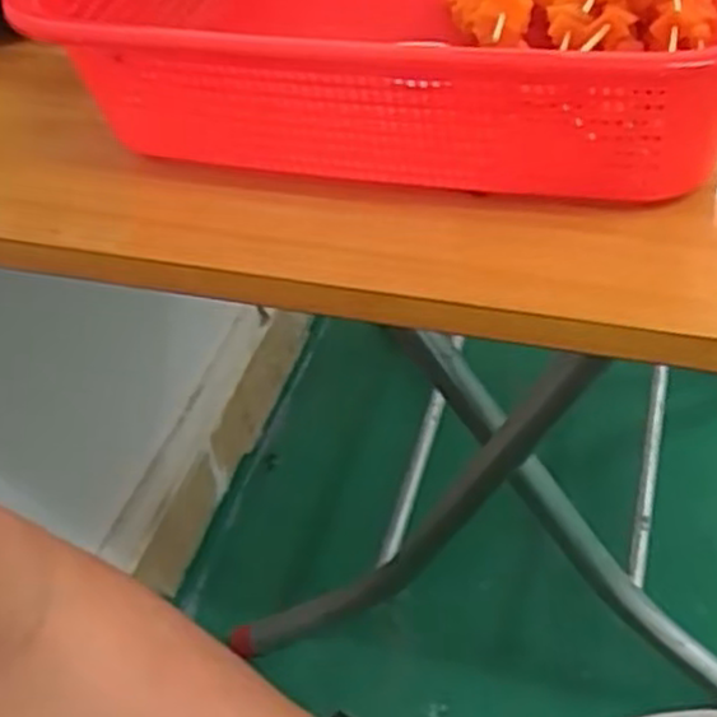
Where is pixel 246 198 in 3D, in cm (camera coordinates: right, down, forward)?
(-5.0, -7.3, 41.4)

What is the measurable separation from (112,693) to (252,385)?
2.739ft

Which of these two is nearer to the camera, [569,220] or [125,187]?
[569,220]

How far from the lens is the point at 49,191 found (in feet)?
1.426

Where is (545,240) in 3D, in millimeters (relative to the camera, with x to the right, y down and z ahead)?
(77, -49, 368)

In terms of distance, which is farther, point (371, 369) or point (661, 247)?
point (371, 369)

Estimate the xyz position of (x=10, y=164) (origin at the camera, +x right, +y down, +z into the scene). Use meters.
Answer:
(-0.167, -0.095, 0.456)

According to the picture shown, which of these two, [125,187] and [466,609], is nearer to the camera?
[125,187]

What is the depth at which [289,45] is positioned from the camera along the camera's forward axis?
32.9 cm

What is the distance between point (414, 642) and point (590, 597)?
19.8cm

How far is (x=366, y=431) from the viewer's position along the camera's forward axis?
1238 millimetres

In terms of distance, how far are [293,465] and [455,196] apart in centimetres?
86.5

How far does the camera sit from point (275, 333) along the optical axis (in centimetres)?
120.0

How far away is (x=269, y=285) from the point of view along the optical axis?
1.253 feet

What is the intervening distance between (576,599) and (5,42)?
0.782 m

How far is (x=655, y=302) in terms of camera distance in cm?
33.8

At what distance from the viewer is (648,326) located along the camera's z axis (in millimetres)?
332

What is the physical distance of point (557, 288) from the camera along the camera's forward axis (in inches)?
13.80

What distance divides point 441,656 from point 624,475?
0.989ft

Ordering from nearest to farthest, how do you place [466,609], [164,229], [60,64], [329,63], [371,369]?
[329,63], [164,229], [60,64], [466,609], [371,369]

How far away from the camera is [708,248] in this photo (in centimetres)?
34.9

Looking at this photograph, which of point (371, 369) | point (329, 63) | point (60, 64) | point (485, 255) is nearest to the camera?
point (329, 63)

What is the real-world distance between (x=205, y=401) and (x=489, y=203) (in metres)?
0.746
